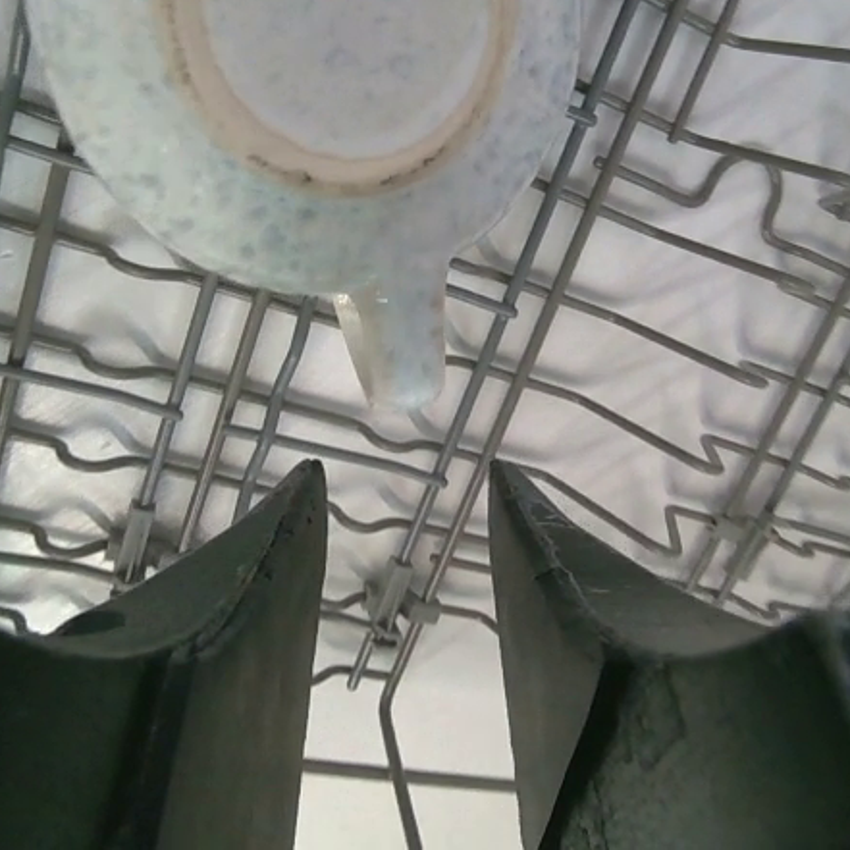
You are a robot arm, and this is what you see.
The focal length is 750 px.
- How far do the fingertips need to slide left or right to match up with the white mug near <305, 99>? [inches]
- 0.5 inches left
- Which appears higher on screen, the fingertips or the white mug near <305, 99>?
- the white mug near <305, 99>
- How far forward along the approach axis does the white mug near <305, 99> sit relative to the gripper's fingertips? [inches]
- 0.8 inches
